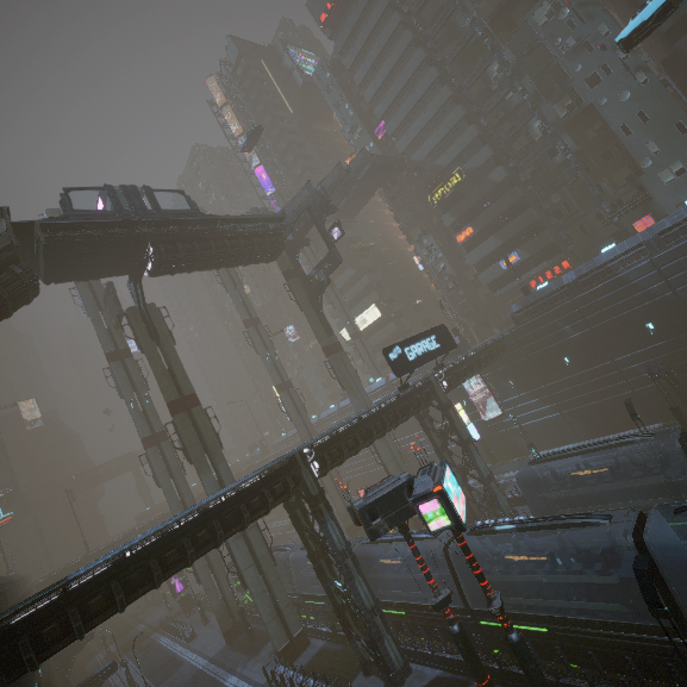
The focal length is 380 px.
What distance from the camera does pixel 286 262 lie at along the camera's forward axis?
130ft

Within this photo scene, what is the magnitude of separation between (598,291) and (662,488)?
17756mm

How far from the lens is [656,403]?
31.4m

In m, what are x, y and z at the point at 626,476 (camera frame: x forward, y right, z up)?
(19.65, 14.28, -6.73)

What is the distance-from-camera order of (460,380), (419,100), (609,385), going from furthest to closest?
(419,100) → (609,385) → (460,380)

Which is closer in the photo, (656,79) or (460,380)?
(460,380)

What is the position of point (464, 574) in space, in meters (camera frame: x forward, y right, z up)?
(18.19, 5.72, -10.92)

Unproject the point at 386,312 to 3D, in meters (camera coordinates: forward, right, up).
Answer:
(62.32, 6.88, 5.07)

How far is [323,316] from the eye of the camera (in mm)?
38553

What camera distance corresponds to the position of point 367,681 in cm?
1976

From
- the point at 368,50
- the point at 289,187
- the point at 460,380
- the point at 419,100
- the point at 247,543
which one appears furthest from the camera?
the point at 289,187

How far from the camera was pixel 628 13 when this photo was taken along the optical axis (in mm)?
48439

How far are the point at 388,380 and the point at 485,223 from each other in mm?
22816

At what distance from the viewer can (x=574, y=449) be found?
2063cm

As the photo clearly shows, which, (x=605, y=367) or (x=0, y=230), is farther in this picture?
(x=605, y=367)

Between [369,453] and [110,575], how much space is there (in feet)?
148

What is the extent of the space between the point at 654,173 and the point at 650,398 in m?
22.1

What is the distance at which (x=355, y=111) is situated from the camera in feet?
185

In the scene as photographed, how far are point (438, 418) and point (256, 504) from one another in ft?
107

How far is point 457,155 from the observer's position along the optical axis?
46.5 metres

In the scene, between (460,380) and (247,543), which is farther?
(460,380)

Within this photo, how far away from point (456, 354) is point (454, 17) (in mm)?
40180

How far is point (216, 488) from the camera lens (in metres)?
26.5
